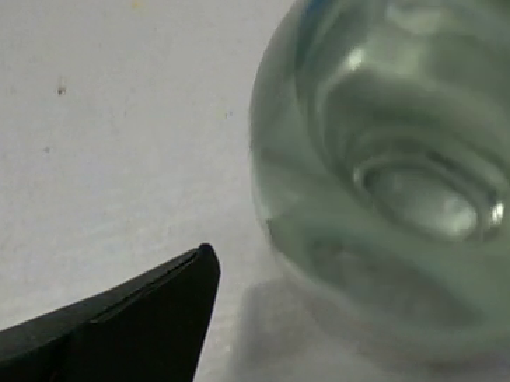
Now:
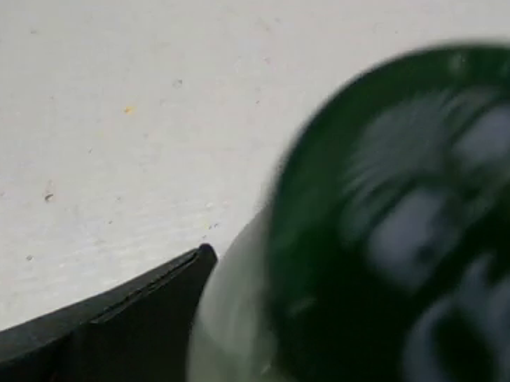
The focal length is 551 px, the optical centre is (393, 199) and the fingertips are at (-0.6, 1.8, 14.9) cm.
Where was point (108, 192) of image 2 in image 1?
[122, 84]
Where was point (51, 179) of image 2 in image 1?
[62, 74]
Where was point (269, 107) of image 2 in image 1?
out of view
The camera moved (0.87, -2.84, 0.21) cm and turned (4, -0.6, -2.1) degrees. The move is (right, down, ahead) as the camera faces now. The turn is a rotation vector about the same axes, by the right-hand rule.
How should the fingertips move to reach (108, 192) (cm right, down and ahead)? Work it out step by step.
Match in image 1: (122, 84)
Lens distortion: small
Without the rotation = (122, 84) rotated by (-4, 0.6, 2.1) degrees = (136, 115)
Shift in y = 115 - 192 = -77 px
Pixels from centre = 115 - 199 = -84 px
Depth = (focal length * move down - pixels from centre * move ahead) / shift = (551 * (-2.84) - (-84) * 0.21) / (-77) = (-1564.84 - (-17.64)) / (-77) = -1547.2 / (-77) = 20.1 cm
Right of the camera = (x - centre x) * depth / focal length = (108 - 393) * 20.1 / 551 = -10.4 cm
Down from the camera = (y - centre y) * depth / focal length = (192 - 199) * 20.1 / 551 = -0.3 cm
From the fingertips = (right, down, depth) - fingertips = (-10.4, -0.3, 20.1) - (-0.6, 1.8, 14.9) = (-9.8, -2.1, 5.2) cm
Between the fingers? no
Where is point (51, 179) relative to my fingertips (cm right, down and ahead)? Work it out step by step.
Match in image 1: (62, 74)
Lens distortion: small
Without the rotation = (62, 74) rotated by (-4, 0.6, 2.1) degrees = (78, 103)
Shift in y = 103 - 179 = -76 px
Pixels from centre = 103 - 199 = -96 px
Depth = (focal length * move down - pixels from centre * move ahead) / shift = (551 * (-2.84) - (-96) * 0.21) / (-76) = (-1564.84 - (-20.16)) / (-76) = -1544.68 / (-76) = 20.3 cm
Right of the camera ≈ -12.8 cm
Down from the camera ≈ -0.7 cm
From the fingertips = (right, down, depth) - fingertips = (-12.8, -0.7, 20.3) - (-0.6, 1.8, 14.9) = (-12.2, -2.5, 5.4) cm
Between the fingers? no
